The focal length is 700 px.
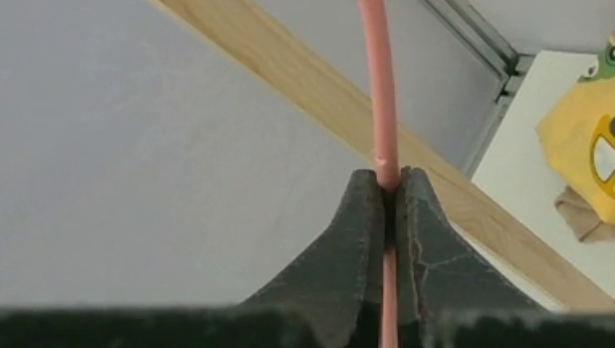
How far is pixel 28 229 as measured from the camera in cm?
64.1

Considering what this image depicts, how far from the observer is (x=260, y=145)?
734 mm

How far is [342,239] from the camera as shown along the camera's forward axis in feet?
0.339

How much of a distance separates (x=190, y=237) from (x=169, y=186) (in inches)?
2.31

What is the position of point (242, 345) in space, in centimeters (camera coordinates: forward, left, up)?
(3.5, 0.3, -0.8)

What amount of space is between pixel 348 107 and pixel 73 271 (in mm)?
439

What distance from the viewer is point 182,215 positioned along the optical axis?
2.328ft

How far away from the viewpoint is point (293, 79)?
0.294m

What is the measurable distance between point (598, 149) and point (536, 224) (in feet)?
0.461

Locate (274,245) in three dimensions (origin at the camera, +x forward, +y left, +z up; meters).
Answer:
(0.769, 0.031, -0.075)

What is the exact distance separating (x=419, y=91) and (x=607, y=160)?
29.8 cm

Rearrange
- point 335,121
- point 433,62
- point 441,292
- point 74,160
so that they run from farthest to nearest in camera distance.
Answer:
point 433,62 > point 74,160 > point 335,121 > point 441,292

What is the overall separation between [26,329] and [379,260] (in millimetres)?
63

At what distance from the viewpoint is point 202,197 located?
0.716 m

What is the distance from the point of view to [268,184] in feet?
2.454

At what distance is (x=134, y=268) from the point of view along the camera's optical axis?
2.287ft

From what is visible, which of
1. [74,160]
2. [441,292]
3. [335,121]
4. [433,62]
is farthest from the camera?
[433,62]

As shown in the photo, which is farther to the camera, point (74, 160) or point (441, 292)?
point (74, 160)

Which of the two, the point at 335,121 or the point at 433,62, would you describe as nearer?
the point at 335,121

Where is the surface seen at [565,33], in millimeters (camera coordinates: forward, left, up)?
(734, -288, 156)

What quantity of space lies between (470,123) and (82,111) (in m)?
0.466

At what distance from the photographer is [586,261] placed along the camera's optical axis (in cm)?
62.5
